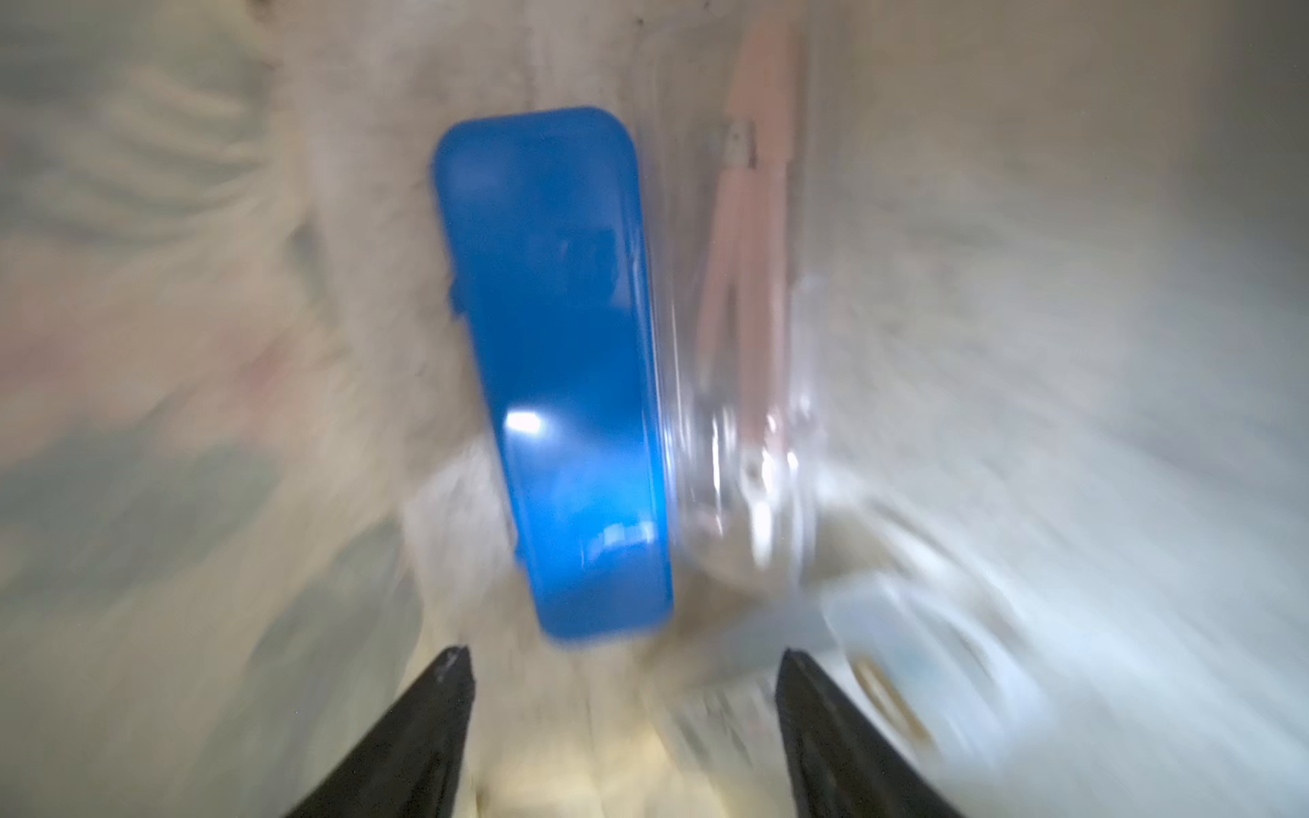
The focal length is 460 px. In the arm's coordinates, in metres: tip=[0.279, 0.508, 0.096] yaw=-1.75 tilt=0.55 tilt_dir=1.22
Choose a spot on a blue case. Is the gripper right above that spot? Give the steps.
Blue case: pixel (534, 177)
Where the gripper would land: (755, 496)
Offset right in the picture ≈ -0.054 m
Offset up in the picture ≈ 0.091 m
Picture right, in the arm's axes = (cos(yaw), sin(yaw)) = (cos(-1.75), sin(-1.75)) = (-0.178, -0.984)
Picture up, in the arm's axes = (-sin(yaw), cos(yaw)) = (0.984, -0.178)
Move = offset right * picture right + offset up * picture up = -0.054 * (-0.178, -0.984) + 0.091 * (0.984, -0.178) = (0.099, 0.037) m
Goal = tip + move = (0.279, 0.508) + (0.099, 0.037) = (0.378, 0.545) m
Distance to move = sqrt(0.099^2 + 0.037^2) = 0.106 m
Lined up (within 0.02 m)? 0.106 >= 0.02, so no
